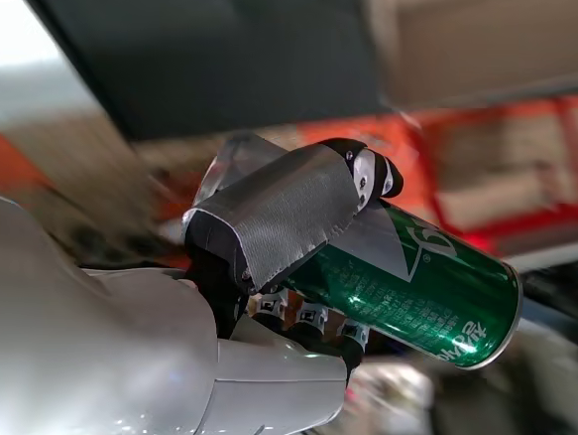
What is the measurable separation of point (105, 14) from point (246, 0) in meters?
0.098

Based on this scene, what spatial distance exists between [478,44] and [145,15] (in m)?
0.225

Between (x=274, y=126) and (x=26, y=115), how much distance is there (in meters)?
0.216

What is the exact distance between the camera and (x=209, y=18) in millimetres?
278

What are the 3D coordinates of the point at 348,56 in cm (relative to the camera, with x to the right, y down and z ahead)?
(4.7, -12.7, 30.7)

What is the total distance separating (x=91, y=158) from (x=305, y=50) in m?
0.240

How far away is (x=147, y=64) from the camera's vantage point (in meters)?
0.308

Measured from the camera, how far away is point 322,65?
12.33 inches

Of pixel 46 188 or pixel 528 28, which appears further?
pixel 46 188

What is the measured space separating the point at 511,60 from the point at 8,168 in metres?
0.451

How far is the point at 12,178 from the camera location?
0.411 metres

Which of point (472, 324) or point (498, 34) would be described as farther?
point (498, 34)

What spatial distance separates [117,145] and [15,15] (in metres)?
0.131

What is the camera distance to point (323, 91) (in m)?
0.336

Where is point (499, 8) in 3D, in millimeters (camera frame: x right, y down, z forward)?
(139, -138, 254)

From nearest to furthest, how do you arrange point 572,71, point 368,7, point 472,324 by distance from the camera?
point 472,324, point 572,71, point 368,7

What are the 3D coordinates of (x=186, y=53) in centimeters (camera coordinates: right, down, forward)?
(-7.8, -12.6, 30.1)

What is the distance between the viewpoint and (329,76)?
32.3cm

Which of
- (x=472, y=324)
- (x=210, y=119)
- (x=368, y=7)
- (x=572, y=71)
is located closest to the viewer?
(x=472, y=324)

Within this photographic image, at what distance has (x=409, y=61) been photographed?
0.255m

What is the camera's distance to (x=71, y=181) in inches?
16.67

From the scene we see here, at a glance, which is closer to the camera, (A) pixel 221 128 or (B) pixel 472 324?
(B) pixel 472 324

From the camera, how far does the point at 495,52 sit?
0.779 ft
